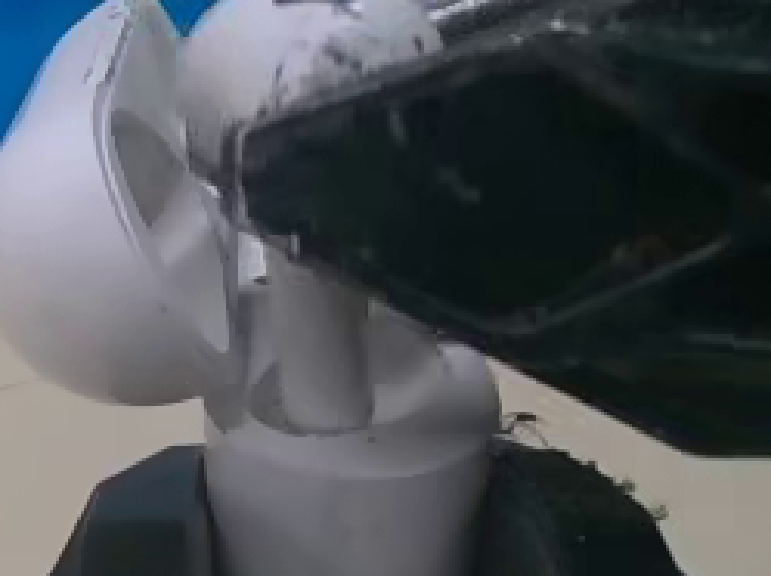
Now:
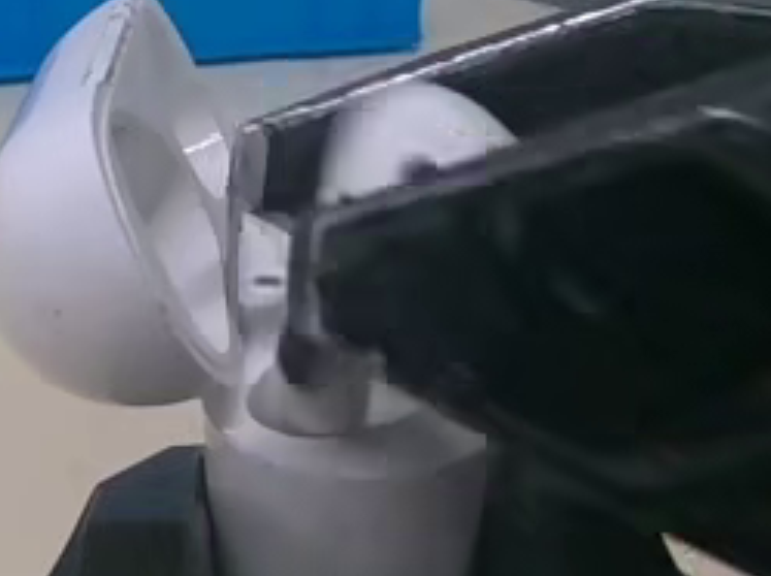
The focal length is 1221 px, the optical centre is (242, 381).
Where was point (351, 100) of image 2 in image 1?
moved
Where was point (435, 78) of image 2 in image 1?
moved
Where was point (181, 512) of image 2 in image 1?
on the gripper
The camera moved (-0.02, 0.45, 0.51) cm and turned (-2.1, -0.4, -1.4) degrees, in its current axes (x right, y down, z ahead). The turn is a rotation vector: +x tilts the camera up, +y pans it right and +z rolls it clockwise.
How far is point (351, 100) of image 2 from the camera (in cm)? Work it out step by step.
Same point in image 1: it moved, so can't triangulate
Depth by eye ≈ 7.3 cm
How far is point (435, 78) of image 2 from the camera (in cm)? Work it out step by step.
Same point in image 1: it moved, so can't triangulate
Depth by eye ≈ 7.9 cm
